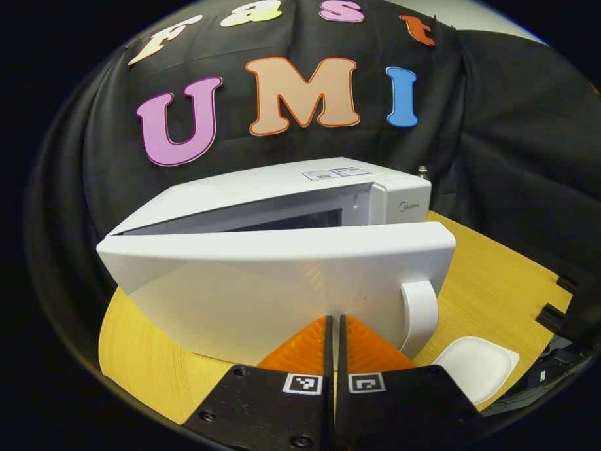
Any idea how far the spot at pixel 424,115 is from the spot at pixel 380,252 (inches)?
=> 30.8 in
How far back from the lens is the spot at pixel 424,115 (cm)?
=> 57.5 cm, roughly.
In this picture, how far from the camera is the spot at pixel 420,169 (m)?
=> Somewhere near 0.544 m.
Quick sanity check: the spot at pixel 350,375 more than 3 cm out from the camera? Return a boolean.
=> True
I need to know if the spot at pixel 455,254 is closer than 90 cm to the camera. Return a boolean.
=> True
